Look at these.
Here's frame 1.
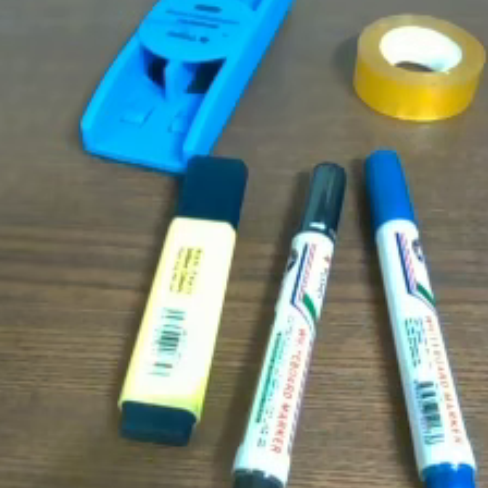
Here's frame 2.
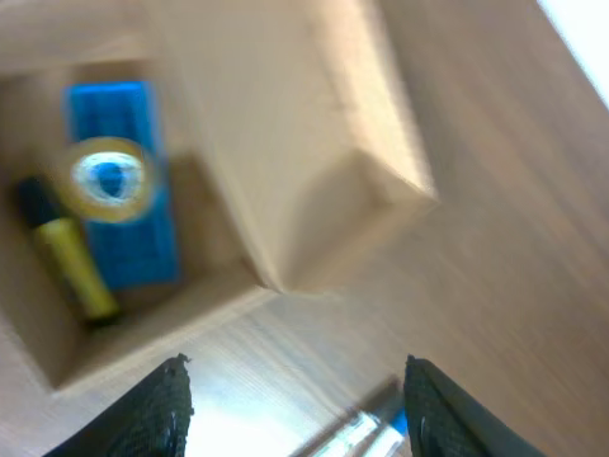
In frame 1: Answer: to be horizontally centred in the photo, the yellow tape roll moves left.
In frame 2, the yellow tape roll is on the left.
